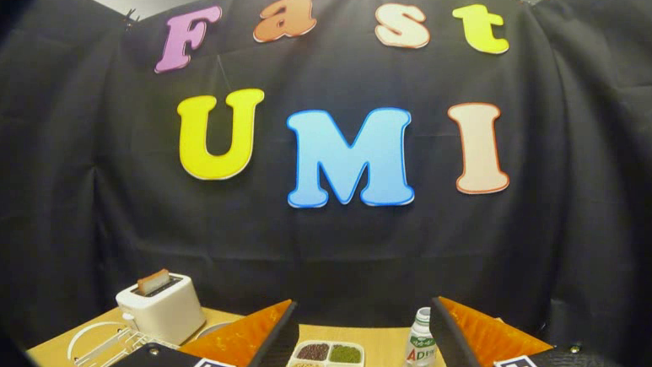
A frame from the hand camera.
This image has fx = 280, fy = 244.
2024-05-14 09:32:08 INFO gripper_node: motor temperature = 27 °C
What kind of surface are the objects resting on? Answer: They are resting on a light wood-colored table.
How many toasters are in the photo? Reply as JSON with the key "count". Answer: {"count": 1}
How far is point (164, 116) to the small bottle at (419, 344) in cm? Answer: I'd say 101.0 cm.
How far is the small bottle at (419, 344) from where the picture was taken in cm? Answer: It's 36.7 cm away.
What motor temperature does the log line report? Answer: 27 °C
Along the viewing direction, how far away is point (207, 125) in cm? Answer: The depth is 79.4 cm.
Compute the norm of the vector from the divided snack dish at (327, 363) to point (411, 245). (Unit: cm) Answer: Roughly 41.7 cm in a straight line.
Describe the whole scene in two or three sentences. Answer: Two orange gripper fingers reach in over a light wooden table holding a white toaster with bread in it, a divided tray of small grains or beans, and a small bottle. Behind the table hangs a black cloth decorated with large colorful letters.
